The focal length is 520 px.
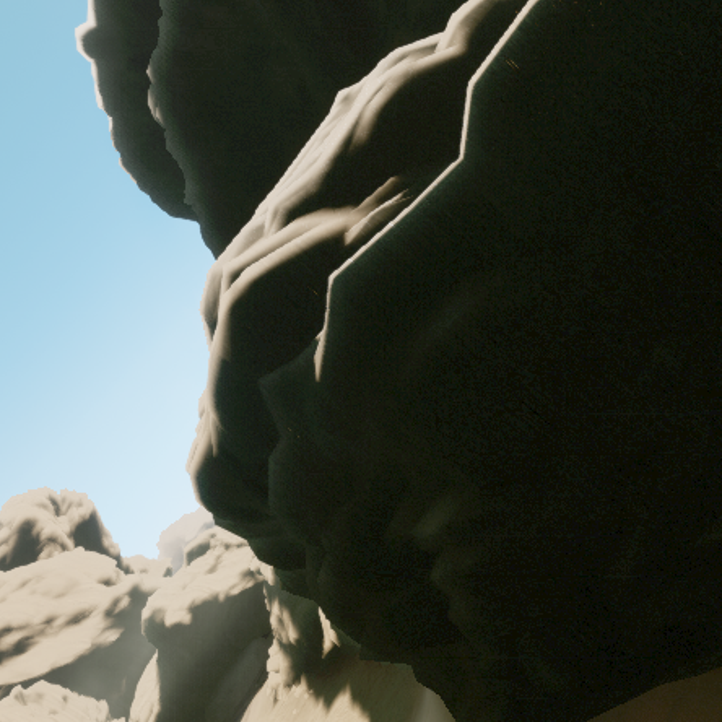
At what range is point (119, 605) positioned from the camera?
76616 millimetres

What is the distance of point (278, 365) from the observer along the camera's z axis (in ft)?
19.1

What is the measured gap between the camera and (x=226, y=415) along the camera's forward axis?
642 centimetres

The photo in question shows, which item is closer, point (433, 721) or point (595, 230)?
point (595, 230)

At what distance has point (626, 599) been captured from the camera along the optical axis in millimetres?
4309

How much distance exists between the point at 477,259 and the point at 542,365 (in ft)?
3.16

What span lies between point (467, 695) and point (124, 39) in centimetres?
5126

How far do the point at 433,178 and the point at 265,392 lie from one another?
276 cm

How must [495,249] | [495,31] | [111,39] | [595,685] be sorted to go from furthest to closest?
[111,39] → [495,31] → [595,685] → [495,249]

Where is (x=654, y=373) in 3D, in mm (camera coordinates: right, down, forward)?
(2059, 89, 3615)

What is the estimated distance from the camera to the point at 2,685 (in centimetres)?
6953

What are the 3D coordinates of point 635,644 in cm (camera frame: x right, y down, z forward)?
(242, 251, 448)

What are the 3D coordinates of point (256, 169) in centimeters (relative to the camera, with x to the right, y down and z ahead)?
(-445, -810, 2248)

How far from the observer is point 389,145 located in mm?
5960

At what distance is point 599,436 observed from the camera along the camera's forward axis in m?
3.78

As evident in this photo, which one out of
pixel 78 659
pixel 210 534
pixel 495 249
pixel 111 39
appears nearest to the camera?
pixel 495 249

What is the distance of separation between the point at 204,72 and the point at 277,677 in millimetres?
35902

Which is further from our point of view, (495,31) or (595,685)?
(495,31)

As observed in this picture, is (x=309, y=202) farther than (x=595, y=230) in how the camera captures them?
Yes

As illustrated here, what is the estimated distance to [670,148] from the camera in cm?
336

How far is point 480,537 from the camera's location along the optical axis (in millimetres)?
3971

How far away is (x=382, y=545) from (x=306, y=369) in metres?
1.81

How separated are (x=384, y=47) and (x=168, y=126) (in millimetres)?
9777
